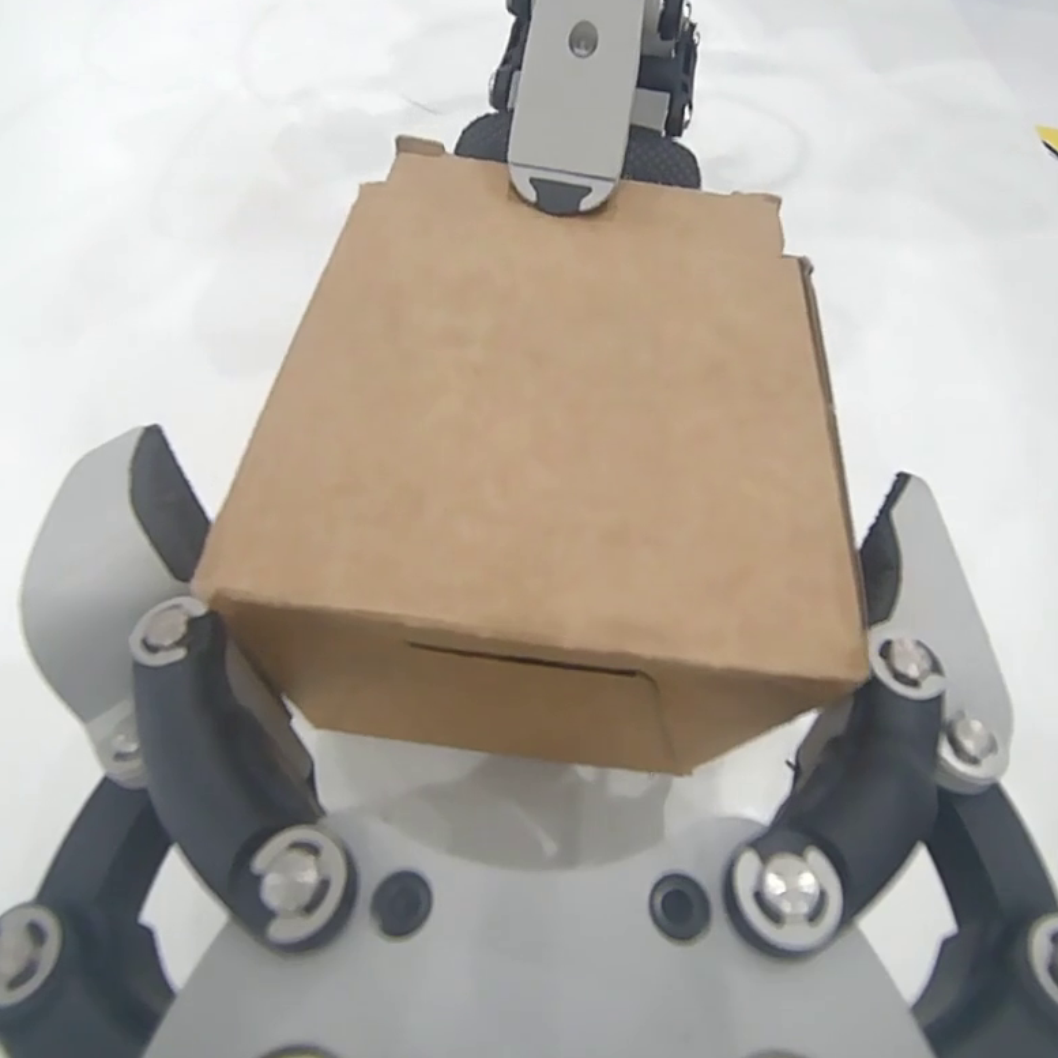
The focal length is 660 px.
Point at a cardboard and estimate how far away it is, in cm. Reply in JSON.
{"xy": [539, 492], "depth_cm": 8.6}
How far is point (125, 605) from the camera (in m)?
0.079
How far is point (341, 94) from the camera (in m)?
0.261
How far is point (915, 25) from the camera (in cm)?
36.6
